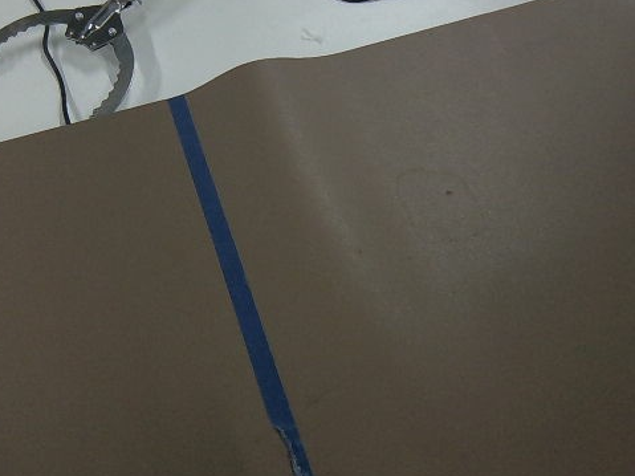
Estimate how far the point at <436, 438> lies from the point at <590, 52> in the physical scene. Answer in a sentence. The point at <590, 52> and the point at <436, 438> sit about 257 mm from each other.
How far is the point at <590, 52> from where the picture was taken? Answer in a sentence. In camera coordinates, the point at <590, 52> has a depth of 377 mm.
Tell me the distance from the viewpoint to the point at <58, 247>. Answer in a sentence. From the viewpoint of this photo, the point at <58, 247> is 312 mm away.
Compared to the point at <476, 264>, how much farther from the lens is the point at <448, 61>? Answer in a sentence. In this image, the point at <448, 61> is behind the point at <476, 264> by roughly 65 mm.
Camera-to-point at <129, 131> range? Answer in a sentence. Looking through the camera, the point at <129, 131> is about 347 mm away.
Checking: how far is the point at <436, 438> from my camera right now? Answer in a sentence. Along the camera's viewing axis, the point at <436, 438> is 268 mm out.
